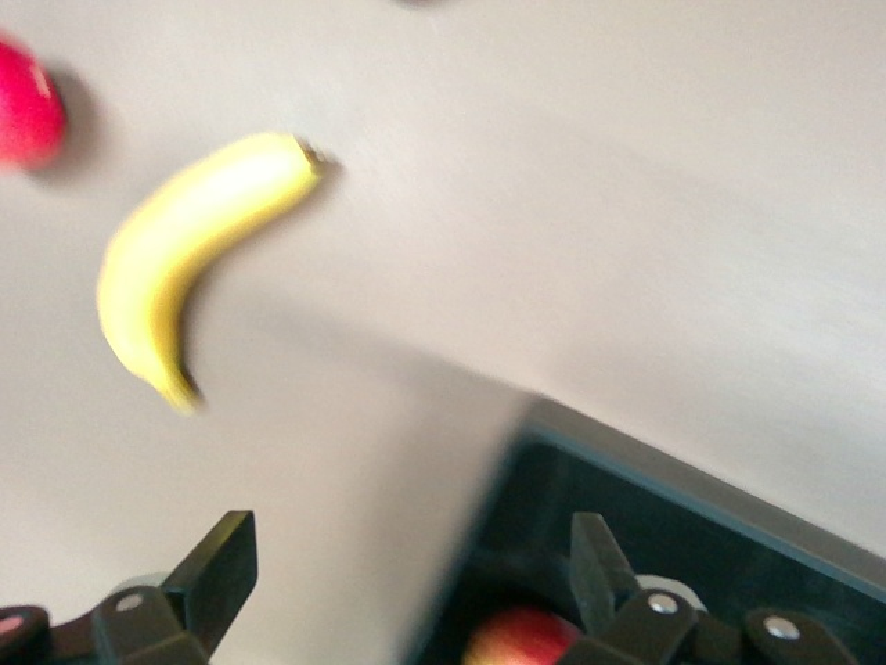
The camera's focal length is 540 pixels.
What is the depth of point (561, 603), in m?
0.334
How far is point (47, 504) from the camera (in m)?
0.398
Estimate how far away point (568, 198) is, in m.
0.302
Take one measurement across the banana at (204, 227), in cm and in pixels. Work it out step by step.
Real span ≈ 16.8 cm
Opposite edges: (128, 369), (255, 135)
Span in pixels = √((255 − 128)² + (369 − 135)²) = 266 px
